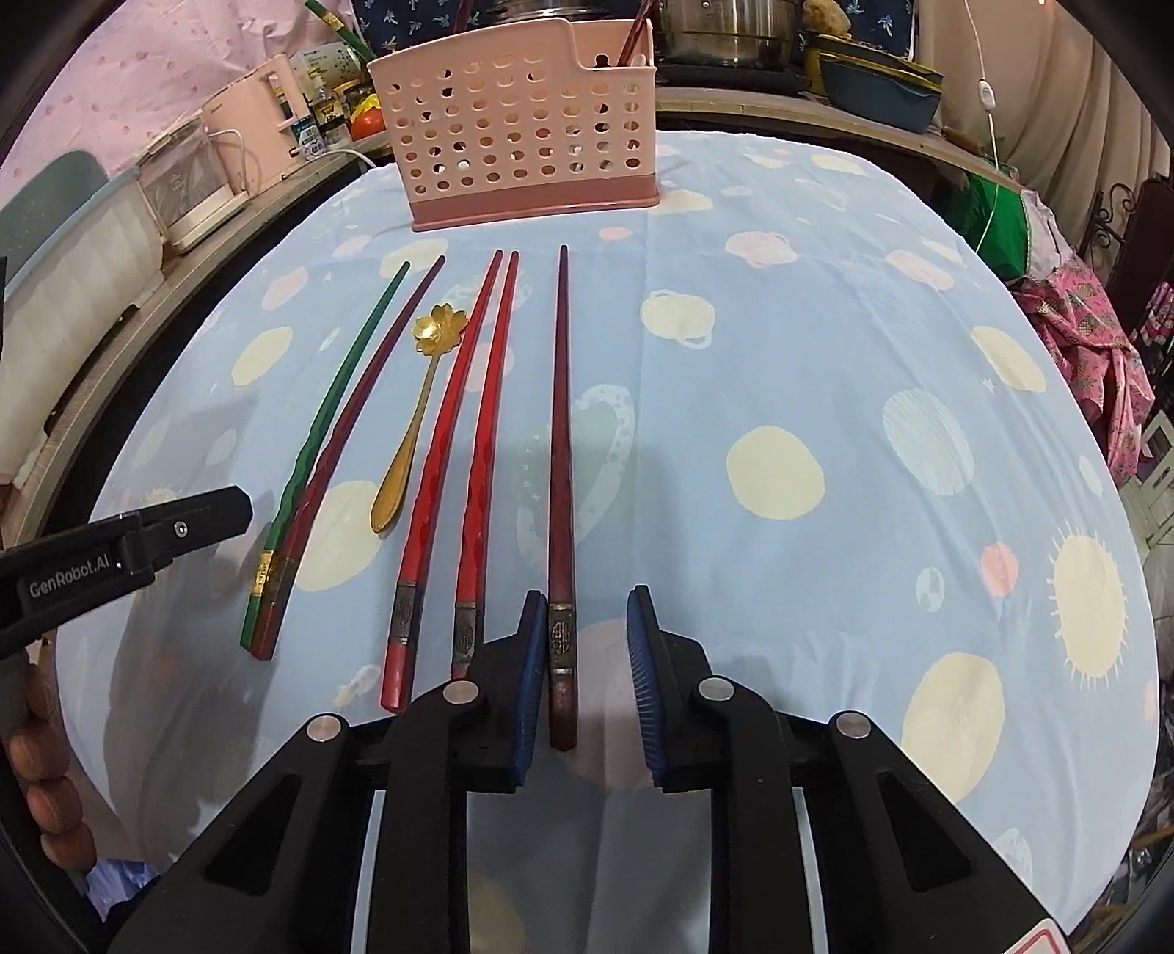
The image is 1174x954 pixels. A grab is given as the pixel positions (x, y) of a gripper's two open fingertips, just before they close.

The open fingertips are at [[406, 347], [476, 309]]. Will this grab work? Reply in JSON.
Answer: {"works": true}

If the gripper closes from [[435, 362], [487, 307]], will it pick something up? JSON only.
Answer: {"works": false, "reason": "slips"}

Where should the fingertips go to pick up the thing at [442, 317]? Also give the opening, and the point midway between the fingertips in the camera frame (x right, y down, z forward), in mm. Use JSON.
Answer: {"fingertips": [[395, 376], [478, 290]], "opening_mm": 67, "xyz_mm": [-72, -78, 199]}

